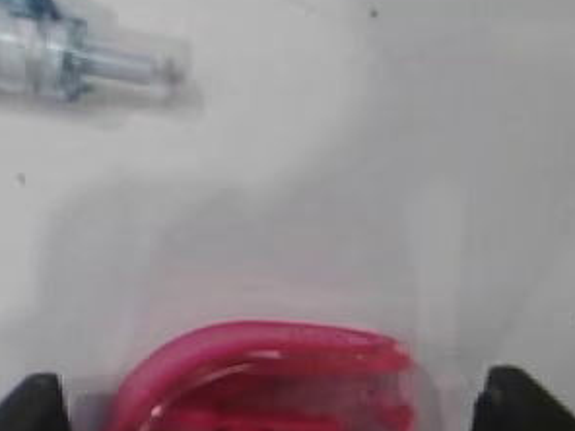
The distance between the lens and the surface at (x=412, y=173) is 13.5 centimeters.
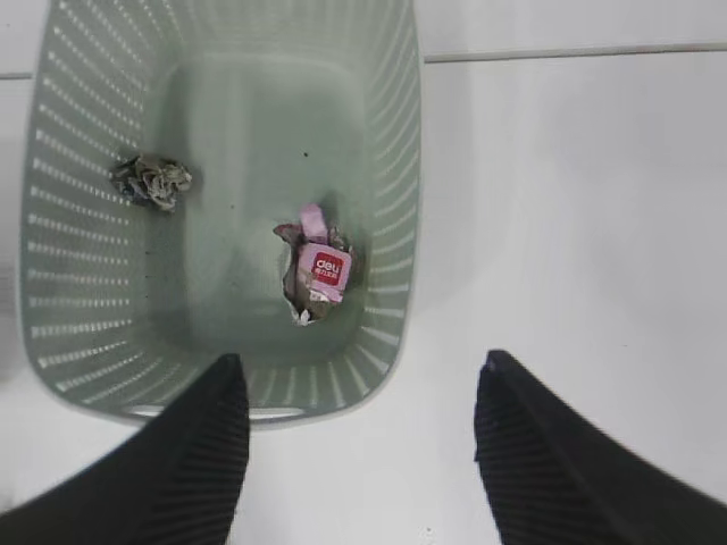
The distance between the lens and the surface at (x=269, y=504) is 29.2 centimeters.
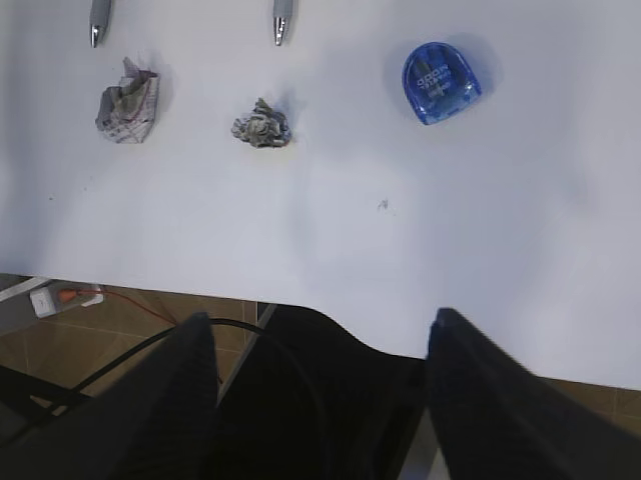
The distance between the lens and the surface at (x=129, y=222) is 38.6 centimeters.
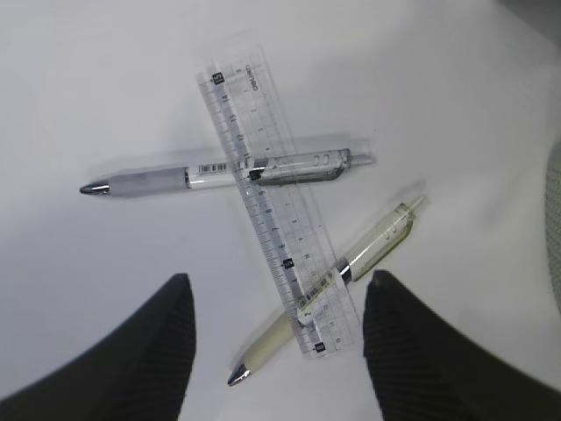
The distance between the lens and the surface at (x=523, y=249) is 23.9 centimeters.
